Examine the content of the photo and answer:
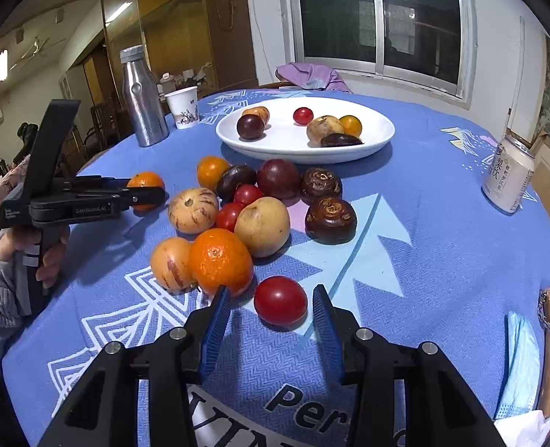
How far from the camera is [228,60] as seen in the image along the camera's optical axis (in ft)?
3.52

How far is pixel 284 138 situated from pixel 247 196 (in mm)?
156

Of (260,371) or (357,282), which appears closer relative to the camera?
(260,371)

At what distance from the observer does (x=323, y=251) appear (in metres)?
0.17

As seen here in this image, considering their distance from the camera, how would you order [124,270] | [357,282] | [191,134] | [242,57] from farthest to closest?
[242,57], [191,134], [124,270], [357,282]

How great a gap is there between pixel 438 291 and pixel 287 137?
271 mm

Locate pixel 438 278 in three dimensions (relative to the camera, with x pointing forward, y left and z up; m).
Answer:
(0.141, -0.128, -0.041)

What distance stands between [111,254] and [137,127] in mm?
309

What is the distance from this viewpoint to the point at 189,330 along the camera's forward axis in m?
0.08

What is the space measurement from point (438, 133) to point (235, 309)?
1.548 ft

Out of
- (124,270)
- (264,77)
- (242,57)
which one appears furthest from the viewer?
(264,77)

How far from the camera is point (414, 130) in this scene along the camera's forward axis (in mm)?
349

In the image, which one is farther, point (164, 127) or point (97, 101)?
point (97, 101)

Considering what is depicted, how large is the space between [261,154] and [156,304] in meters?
0.18

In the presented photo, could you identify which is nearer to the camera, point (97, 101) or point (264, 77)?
point (264, 77)

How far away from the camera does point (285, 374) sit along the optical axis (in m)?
0.11

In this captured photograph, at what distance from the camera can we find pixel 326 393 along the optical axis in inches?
3.81

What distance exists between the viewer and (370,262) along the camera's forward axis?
0.16m

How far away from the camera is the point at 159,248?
15.0cm

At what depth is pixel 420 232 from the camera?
0.18m

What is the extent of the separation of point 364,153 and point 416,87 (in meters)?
1.27

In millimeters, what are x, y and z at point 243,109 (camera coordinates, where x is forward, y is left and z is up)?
(368, 55, 203)

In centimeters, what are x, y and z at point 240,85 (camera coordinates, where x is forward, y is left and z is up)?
(123.4, 21.3, 87.1)
